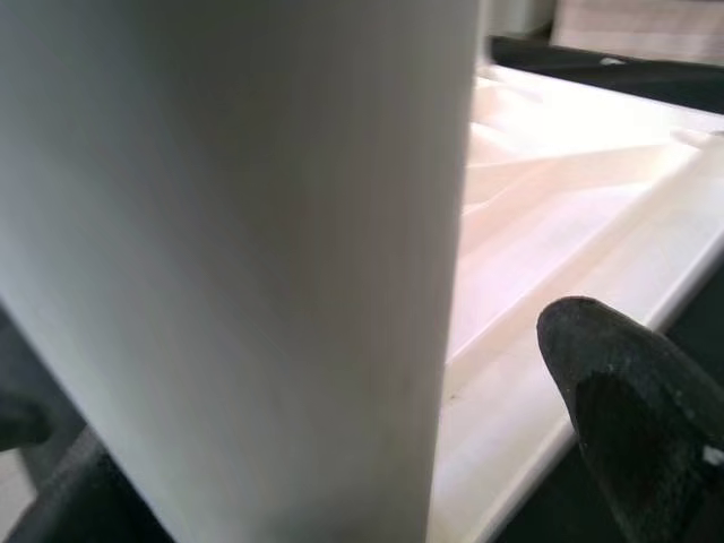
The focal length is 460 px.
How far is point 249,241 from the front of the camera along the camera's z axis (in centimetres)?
4.9

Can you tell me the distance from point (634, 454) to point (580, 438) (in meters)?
0.013

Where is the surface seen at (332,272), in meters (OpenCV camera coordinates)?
(-0.003, 0.001, 0.051)

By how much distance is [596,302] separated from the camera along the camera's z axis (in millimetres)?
90

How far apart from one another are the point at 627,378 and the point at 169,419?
6.5cm

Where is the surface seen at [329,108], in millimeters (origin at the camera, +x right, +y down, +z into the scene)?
(-3, -14, 42)

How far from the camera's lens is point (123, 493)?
0.061 metres

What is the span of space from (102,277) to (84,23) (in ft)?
0.083

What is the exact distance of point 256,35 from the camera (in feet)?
0.122

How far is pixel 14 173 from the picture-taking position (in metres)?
0.046

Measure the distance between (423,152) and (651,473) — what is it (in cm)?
5.4

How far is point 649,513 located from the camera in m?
0.065

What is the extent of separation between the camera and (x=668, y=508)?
0.203 feet

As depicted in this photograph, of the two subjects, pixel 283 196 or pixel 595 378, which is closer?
pixel 283 196

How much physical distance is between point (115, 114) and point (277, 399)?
36mm

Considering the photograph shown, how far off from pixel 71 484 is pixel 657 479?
79mm

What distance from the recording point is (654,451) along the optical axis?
0.207ft

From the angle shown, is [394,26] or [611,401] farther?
[611,401]

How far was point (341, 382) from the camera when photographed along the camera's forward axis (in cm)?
5.8

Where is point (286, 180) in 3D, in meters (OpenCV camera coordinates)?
(-0.008, -0.009, 0.046)

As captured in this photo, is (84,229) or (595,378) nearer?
(84,229)
